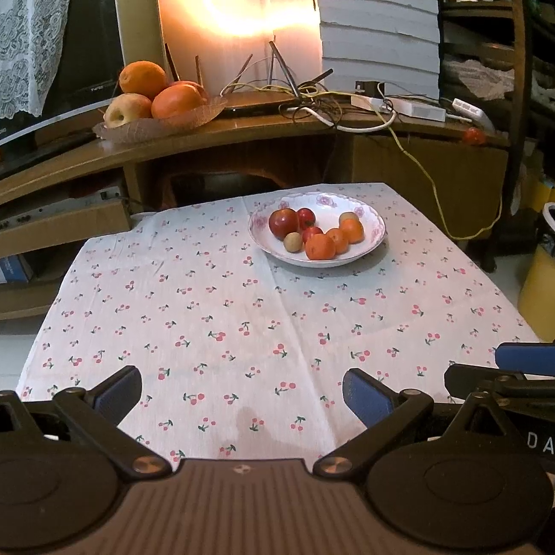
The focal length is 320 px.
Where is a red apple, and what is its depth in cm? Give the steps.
Location: (282, 222)
Endpoints: (270, 230), (296, 214)
Size in pixels = √((296 − 270)² + (230 − 214)²) = 31 px
Actual size ≈ 4.1 cm
Depth = focal length × actual size ÷ size in pixels = 320 × 4.1 ÷ 31 = 42.3 cm
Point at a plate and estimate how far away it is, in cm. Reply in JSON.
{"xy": [328, 207], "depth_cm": 46.3}
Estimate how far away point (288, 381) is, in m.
0.27
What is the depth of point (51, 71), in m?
0.48
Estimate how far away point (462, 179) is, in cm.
54.7
